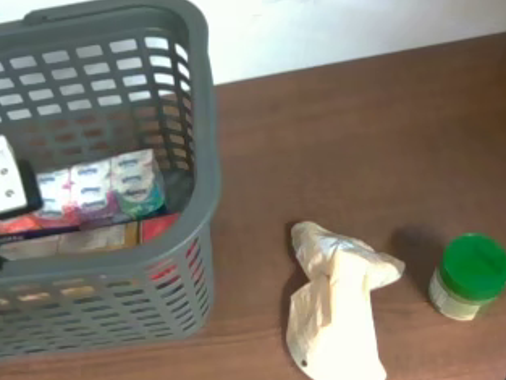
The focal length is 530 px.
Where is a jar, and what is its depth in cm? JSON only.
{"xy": [471, 275], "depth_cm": 51.9}
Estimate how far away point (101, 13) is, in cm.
51.5
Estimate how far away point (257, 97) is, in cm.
80.7
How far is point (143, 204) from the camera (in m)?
0.628
